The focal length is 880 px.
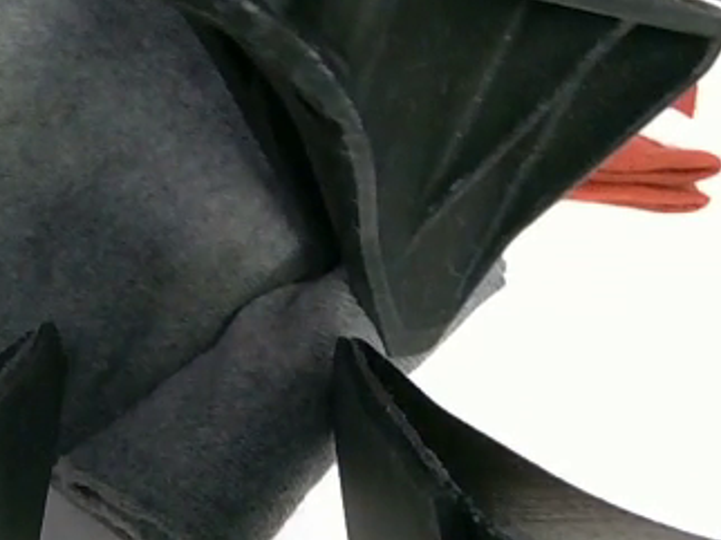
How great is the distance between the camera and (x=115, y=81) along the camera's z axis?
15.9cm

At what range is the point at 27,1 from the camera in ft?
0.495

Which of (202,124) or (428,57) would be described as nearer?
(428,57)

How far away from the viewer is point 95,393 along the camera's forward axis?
152mm

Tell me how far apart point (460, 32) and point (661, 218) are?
16.2cm

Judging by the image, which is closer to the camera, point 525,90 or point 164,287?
point 525,90

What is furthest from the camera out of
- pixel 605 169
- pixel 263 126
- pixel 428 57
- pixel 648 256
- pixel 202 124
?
pixel 648 256

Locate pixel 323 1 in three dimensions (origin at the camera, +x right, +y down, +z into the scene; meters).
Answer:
(-0.004, -0.029, 0.094)

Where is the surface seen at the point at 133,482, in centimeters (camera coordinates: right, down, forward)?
(-3.6, 3.4, 13.7)

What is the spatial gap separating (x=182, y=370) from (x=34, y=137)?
0.164ft

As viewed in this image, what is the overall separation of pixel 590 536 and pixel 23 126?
0.119 meters

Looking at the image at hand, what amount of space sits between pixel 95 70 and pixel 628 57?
0.091 meters

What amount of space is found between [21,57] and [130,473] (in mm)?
76

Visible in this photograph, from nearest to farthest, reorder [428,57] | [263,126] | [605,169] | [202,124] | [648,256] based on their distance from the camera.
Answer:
[428,57] < [263,126] < [202,124] < [605,169] < [648,256]

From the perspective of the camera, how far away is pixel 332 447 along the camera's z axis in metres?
0.157

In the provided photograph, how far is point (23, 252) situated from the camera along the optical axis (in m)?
0.147

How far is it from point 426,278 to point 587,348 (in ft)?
0.337

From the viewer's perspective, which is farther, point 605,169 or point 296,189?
point 605,169

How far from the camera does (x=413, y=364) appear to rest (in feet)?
0.595

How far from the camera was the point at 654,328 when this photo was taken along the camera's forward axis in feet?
0.842

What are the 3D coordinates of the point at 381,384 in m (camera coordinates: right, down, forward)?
(0.003, 0.016, 0.122)

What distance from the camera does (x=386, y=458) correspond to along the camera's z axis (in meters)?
0.105

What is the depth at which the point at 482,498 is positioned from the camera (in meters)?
0.085
